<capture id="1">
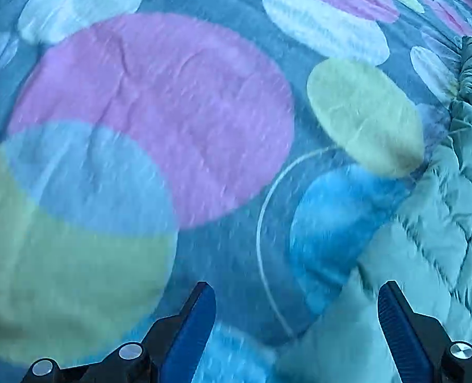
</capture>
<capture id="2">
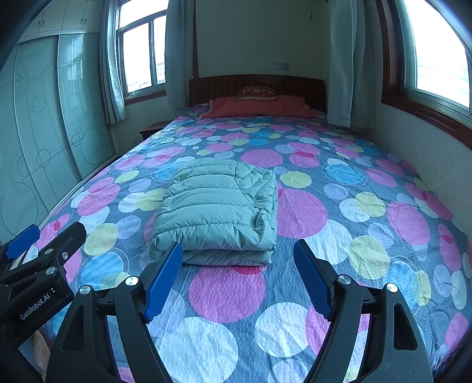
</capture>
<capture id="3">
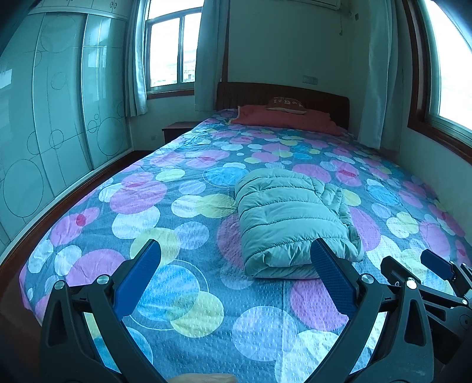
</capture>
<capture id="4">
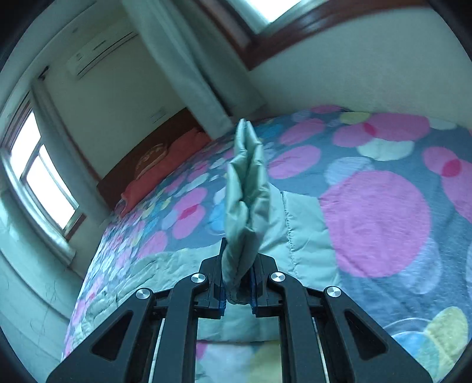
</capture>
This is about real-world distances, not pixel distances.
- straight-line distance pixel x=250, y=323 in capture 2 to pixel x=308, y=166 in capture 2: 52.6 cm
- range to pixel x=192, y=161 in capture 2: 44.8 cm
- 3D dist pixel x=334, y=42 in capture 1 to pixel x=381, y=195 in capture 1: 13.3 cm
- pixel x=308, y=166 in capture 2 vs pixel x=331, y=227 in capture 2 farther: Pixel x=308, y=166 in capture 2
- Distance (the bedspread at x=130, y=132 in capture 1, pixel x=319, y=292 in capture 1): 11.6 cm
